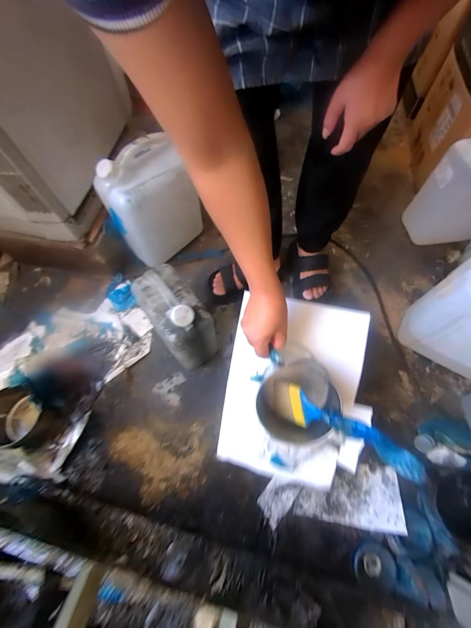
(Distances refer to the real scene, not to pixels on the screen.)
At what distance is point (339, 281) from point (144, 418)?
2.316 feet

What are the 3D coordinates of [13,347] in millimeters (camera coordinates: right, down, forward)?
(-585, 88, 711)

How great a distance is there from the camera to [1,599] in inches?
20.45

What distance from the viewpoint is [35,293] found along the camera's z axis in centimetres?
79.6

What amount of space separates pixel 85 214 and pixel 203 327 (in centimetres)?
46.7

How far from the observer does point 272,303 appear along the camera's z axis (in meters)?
0.414

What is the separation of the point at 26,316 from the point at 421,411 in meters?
1.115

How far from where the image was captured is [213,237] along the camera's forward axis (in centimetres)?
94.7

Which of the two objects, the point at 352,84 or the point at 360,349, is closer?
the point at 352,84

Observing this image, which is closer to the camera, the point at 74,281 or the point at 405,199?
the point at 74,281

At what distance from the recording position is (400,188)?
1.080 meters

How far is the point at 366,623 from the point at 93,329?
918 mm

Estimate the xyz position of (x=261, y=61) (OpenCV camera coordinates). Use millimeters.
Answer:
(38, -378, 403)

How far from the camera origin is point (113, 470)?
0.632 m

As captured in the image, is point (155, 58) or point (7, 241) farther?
point (7, 241)

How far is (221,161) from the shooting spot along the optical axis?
0.293 m

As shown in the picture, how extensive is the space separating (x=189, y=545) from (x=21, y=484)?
1.278 feet

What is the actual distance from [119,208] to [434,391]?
3.146ft

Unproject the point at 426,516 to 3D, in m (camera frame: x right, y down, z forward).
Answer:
(0.418, 0.442, 0.589)

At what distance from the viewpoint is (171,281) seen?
1.982 ft

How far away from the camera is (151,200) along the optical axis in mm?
672

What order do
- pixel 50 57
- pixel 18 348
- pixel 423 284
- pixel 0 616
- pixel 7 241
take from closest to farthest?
pixel 0 616
pixel 50 57
pixel 18 348
pixel 7 241
pixel 423 284

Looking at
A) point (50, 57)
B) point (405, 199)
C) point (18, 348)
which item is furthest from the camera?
point (405, 199)
